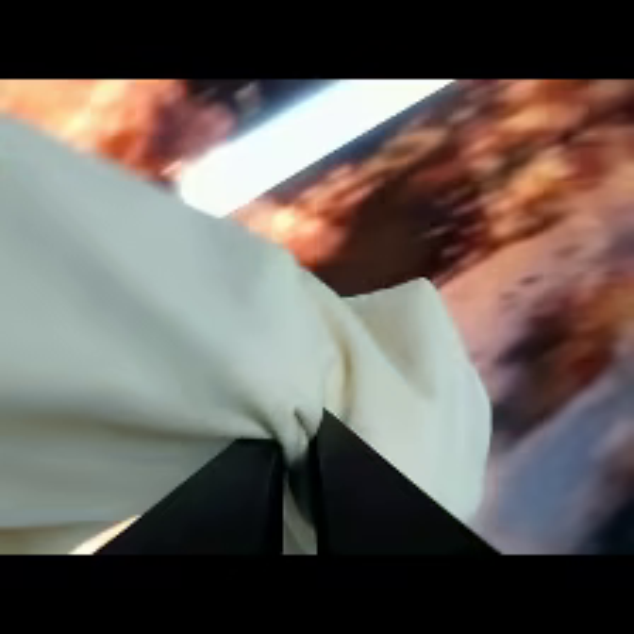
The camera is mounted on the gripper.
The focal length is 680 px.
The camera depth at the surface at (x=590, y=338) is 41 cm.
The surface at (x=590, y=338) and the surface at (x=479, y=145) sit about 13 cm from each other.
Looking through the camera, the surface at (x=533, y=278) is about 40 cm away.
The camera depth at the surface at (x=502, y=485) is 41 cm.
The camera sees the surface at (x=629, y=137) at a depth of 41 cm.
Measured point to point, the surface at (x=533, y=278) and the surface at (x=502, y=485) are 12 cm apart.
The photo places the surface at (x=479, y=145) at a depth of 39 cm.
